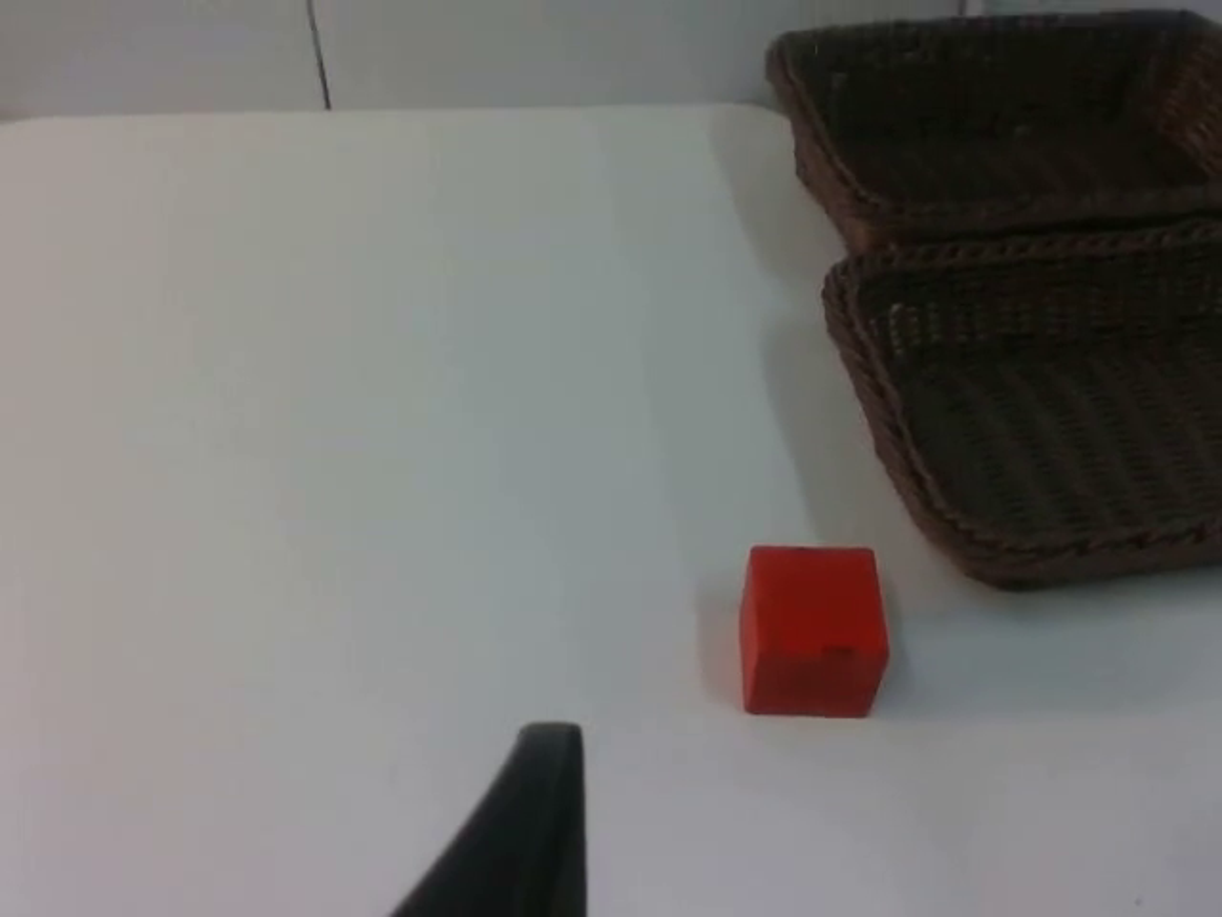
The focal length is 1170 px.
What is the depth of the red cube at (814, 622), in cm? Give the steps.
Physical size ~ 6.6 cm
Edges: (814, 547), (814, 715)
Apparent size = 715 - 547 = 168 px
Depth = focal length * physical size / apparent size = 1170 * 6.6 / 168 = 46.0 cm
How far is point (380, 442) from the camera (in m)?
0.559
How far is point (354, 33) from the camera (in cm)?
70.8
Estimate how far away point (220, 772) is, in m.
0.444
